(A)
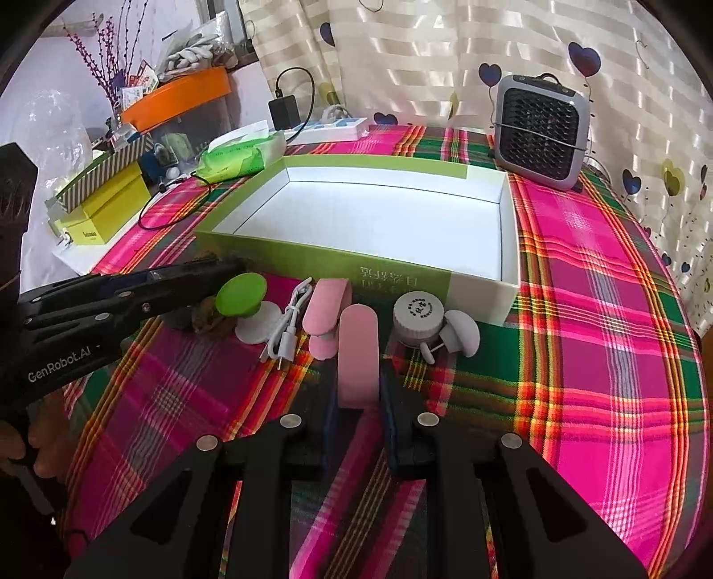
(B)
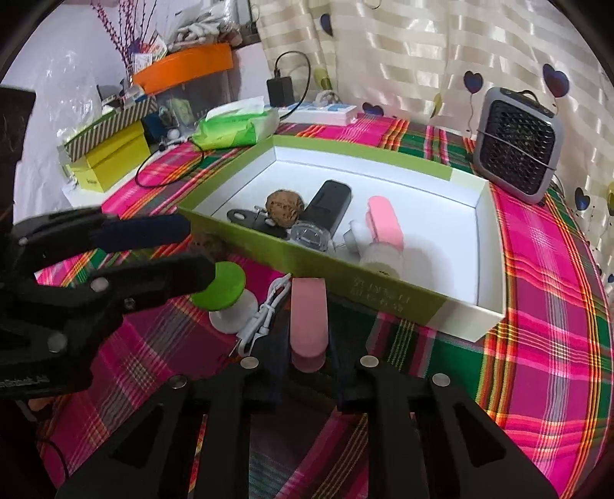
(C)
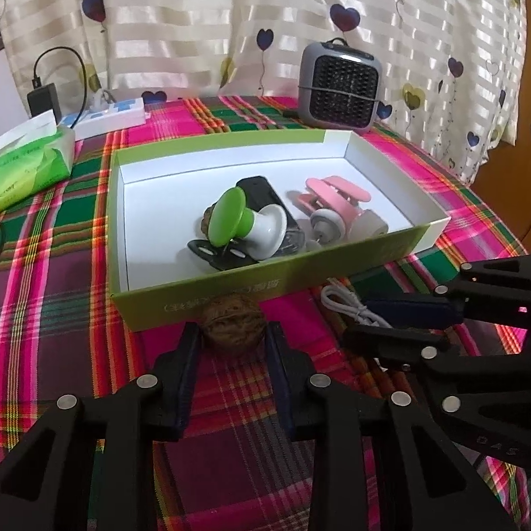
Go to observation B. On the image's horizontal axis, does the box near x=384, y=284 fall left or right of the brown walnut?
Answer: right
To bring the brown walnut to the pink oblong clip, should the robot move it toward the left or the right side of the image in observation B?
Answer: right
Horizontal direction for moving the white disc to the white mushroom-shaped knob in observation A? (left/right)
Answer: right
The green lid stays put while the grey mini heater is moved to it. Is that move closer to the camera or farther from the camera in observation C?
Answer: closer
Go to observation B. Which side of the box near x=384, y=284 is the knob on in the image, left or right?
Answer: left
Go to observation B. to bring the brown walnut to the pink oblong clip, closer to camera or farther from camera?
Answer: closer
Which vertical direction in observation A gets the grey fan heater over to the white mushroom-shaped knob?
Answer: down
